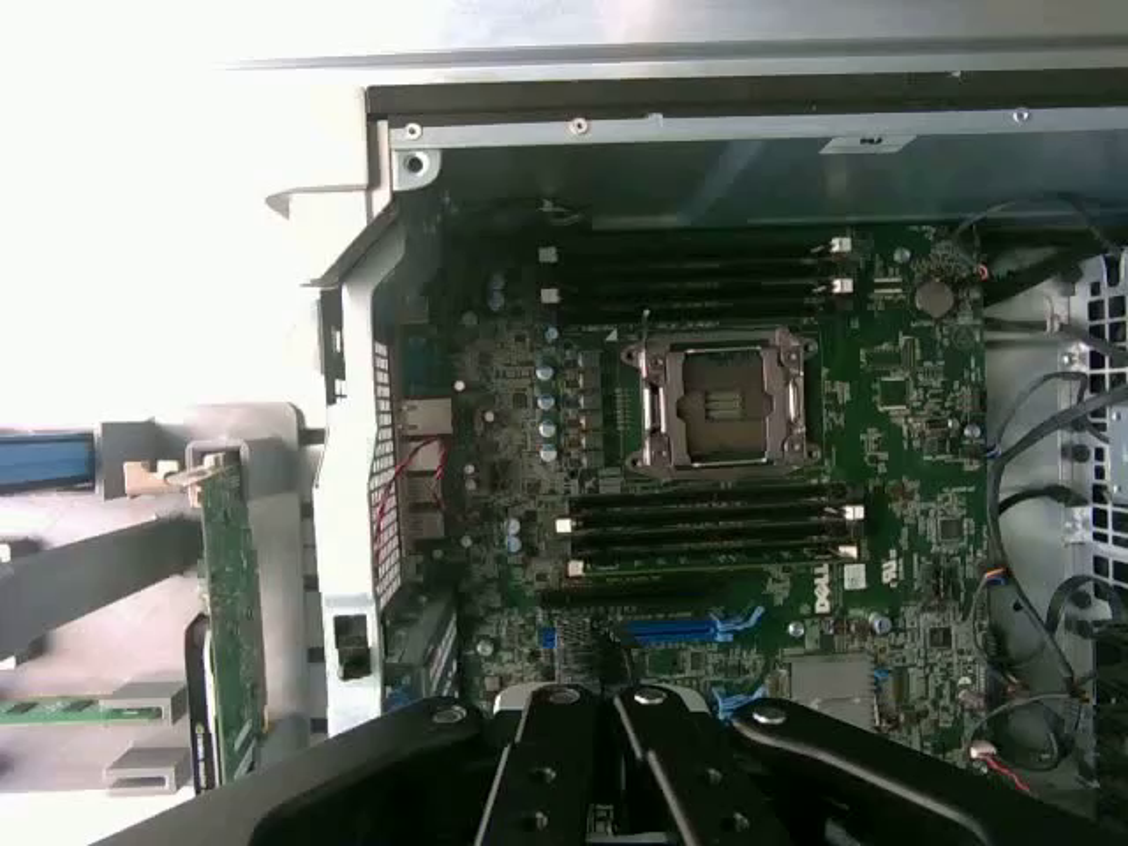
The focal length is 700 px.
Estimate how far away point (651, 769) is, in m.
0.087
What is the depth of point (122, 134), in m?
0.364
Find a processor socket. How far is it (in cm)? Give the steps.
Location: (723, 392)
Opposite edges: (644, 409), (803, 401)
Size in the image = sqrt((803 - 644)^2 + (409 - 401)^2) = 159 px
Real size: about 8.2 cm
Depth = focal length * real size / size in the image = 700 * 8.2 / 159 = 36.1 cm
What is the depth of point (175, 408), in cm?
36.9
